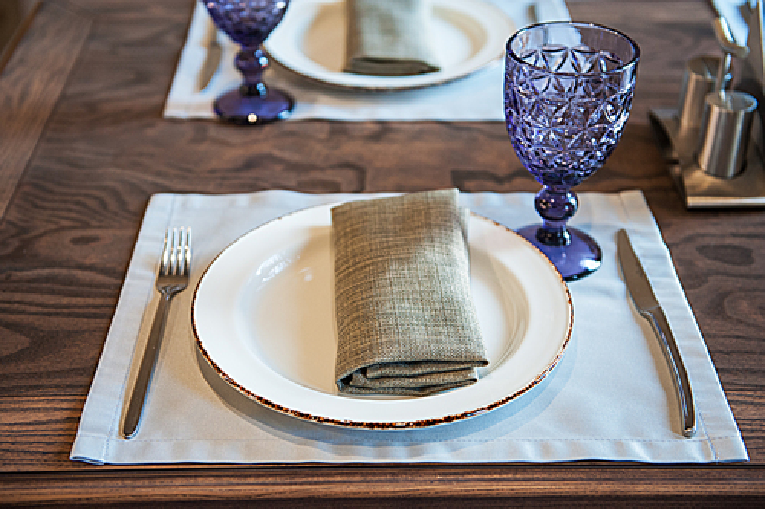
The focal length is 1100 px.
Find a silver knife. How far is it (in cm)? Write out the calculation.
Pixel: (658, 326)
Edge pixels: (620, 230), (695, 433)
Apparent size = √((695 - 620)² + (433 - 230)²) = 216 px
True size ≈ 15.2 cm
Depth = focal length · true size / apparent size = 1100 · 15.2 / 216 = 77.4 cm
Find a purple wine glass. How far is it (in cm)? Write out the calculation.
Pixel: (566, 124)
Edge pixels: (563, 277), (572, 23)
Apparent size = √((572 - 563)² + (277 - 23)²) = 254 px
True size ≈ 18.0 cm
Depth = focal length · true size / apparent size = 1100 · 18.0 / 254 = 78.0 cm
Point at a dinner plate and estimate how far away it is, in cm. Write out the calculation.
Pixel: (299, 324)
Edge pixels: (192, 318), (571, 327)
Apparent size = √((571 - 192)² + (327 - 318)²) = 379 px
True size ≈ 25.6 cm
Depth = focal length · true size / apparent size = 1100 · 25.6 / 379 = 74.3 cm
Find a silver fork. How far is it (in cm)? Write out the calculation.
Pixel: (167, 291)
Edge pixels: (127, 437), (184, 228)
Apparent size = √((184 - 127)² + (437 - 228)²) = 217 px
True size ≈ 15.8 cm
Depth = focal length · true size / apparent size = 1100 · 15.8 / 217 = 80.1 cm
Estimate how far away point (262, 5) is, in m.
0.974
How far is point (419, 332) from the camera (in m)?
0.693
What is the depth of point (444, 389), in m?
0.683
